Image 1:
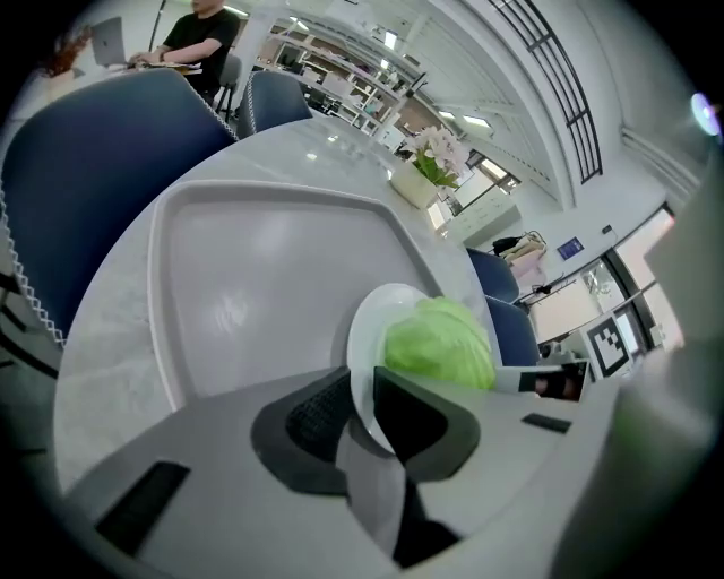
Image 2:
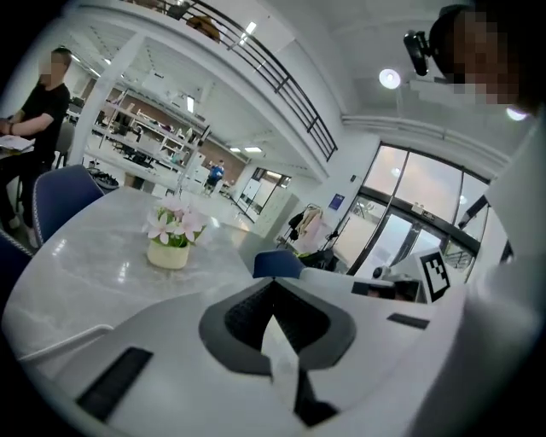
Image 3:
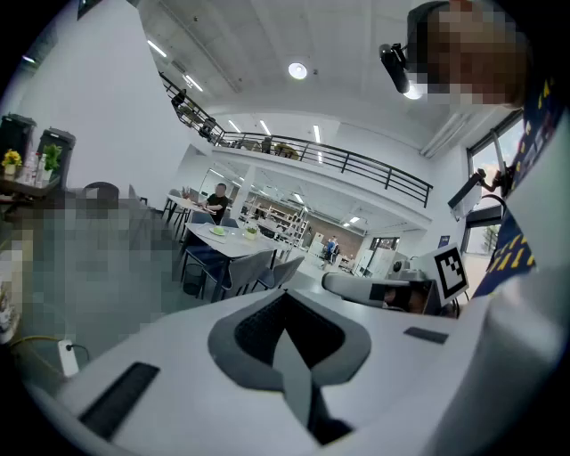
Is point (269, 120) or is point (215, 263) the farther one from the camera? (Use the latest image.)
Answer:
Looking at point (269, 120) and point (215, 263), the one further back is point (269, 120).
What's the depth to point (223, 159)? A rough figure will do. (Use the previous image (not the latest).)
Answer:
The camera is separated from point (223, 159) by 5.44m.
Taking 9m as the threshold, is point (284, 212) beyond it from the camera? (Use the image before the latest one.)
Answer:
No.
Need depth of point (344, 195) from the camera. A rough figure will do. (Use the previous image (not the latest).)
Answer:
Point (344, 195) sits 3.18m from the camera.
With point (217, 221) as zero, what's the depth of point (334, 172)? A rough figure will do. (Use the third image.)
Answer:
The difference in camera distance, point (334, 172) minus point (217, 221), is 0.63m.
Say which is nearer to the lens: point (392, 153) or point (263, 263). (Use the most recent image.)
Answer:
Of point (263, 263) and point (392, 153), the one nearer the lens is point (263, 263).
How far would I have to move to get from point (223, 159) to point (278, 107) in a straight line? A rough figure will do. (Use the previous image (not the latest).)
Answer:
The 3D distance between point (223, 159) and point (278, 107) comes to 4.25m.
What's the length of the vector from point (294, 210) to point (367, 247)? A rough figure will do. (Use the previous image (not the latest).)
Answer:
The segment joining point (294, 210) and point (367, 247) has a length of 2.35m.
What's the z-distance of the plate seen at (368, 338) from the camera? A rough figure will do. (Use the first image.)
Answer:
The photo places the plate seen at (368, 338) at a depth of 0.12m.
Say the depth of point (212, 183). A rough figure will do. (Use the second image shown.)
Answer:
The z-distance from the camera to point (212, 183) is 5.29m.
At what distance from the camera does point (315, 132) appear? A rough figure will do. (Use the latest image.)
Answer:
From where the picture was taken, point (315, 132) is about 5.23m away.
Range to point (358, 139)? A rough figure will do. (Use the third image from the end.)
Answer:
The photo places point (358, 139) at a depth of 0.49m.
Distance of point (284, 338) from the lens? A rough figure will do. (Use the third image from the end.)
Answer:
Looking through the camera, point (284, 338) is about 0.10m away.
